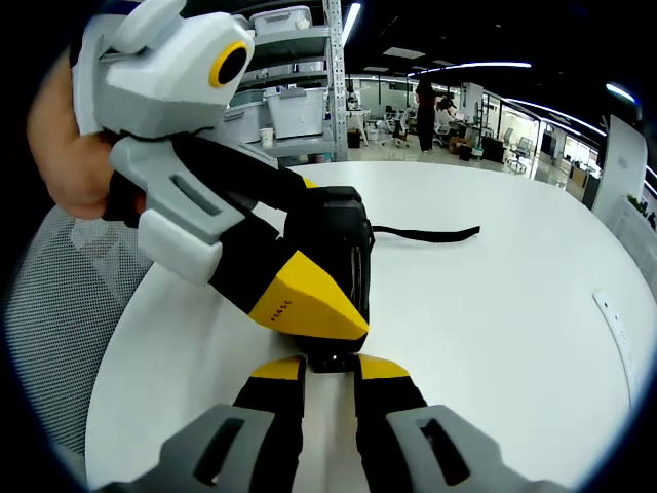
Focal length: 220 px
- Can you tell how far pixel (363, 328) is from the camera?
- 8.8 centimetres
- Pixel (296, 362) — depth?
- 9.5 centimetres
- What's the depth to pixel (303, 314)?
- 7.6 centimetres
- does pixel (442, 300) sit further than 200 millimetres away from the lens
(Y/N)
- N
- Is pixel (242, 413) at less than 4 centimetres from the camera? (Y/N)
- N
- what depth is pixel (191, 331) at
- 14.2 centimetres
